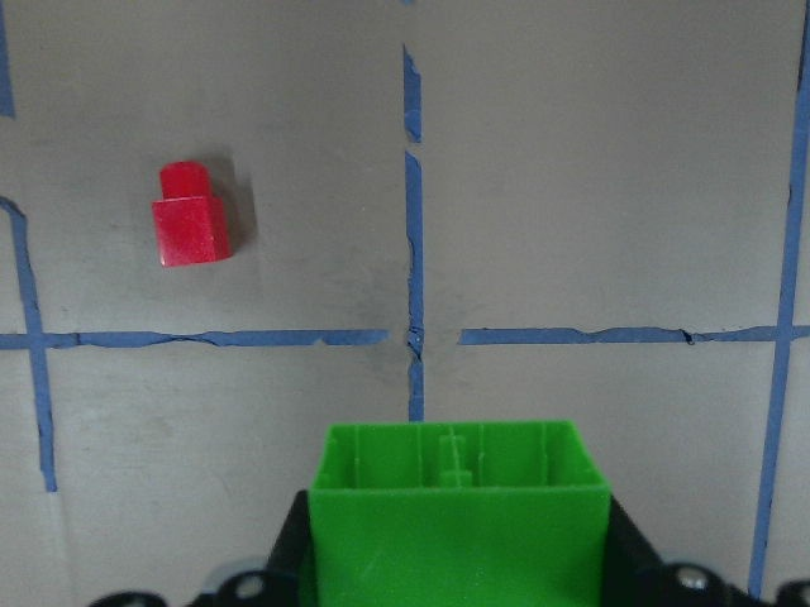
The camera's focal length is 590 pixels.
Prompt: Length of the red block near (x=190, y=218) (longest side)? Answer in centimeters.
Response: approx. 5.8 cm

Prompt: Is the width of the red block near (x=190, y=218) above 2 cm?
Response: yes

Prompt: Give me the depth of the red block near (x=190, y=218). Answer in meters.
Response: approx. 0.326 m

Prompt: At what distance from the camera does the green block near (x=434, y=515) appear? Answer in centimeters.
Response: approx. 12.1 cm

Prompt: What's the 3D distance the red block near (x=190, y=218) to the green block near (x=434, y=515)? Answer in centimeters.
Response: approx. 25.7 cm

